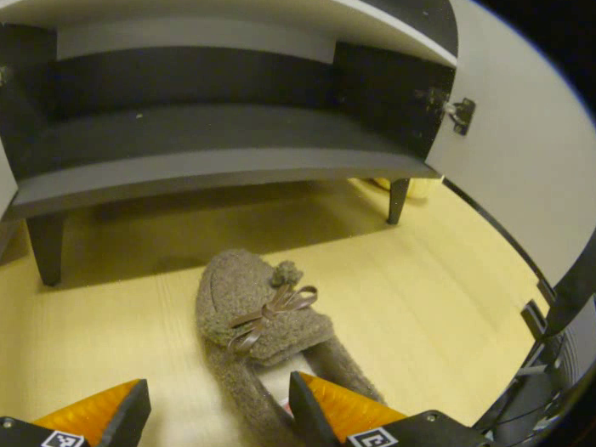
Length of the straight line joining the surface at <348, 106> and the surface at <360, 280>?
around 34.8 centimeters
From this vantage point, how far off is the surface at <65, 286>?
around 19.1 centimeters
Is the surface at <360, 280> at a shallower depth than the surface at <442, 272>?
yes
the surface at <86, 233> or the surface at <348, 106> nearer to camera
the surface at <86, 233>
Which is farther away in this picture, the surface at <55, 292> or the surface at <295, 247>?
the surface at <295, 247>
